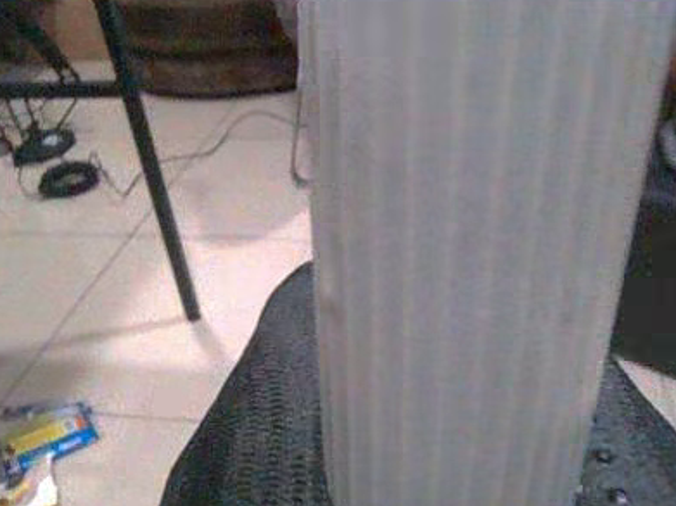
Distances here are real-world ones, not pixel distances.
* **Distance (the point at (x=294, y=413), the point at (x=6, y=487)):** 110 centimetres
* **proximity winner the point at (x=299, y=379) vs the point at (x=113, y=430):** the point at (x=299, y=379)
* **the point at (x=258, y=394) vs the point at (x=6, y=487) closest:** the point at (x=258, y=394)
